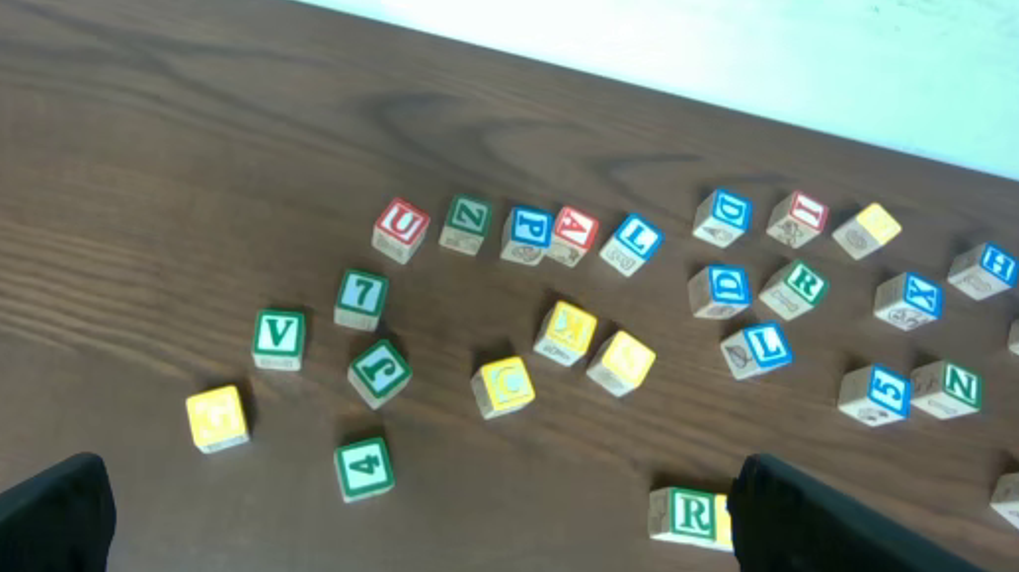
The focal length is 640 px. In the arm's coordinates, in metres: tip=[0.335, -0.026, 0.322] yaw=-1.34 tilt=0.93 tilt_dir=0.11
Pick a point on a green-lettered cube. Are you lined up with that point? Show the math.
Green-lettered cube: pixel (362, 460)
Going straight down, the gripper lands at: (328, 563)
Gap right in the image ≈ 0.016 m
Gap up in the image ≈ 0.057 m
Image right, in the arm's axes = (cos(yaw), sin(yaw)) = (cos(-1.34), sin(-1.34)) = (0.229, -0.973)
Image up, in the arm's axes = (-sin(yaw), cos(yaw)) = (0.973, 0.229)
Move = gap right · image right + gap up · image up = 0.016 · (0.229, -0.973) + 0.057 · (0.973, 0.229) = (0.059, -0.003) m
New position = tip + move = (0.335, -0.026) + (0.059, -0.003) = (0.394, -0.029) m
Distance to move = √(0.059² + (-0.003)²) = 0.059 m
Lined up (within 0.02 m)? 0.059 ≥ 0.02, so no
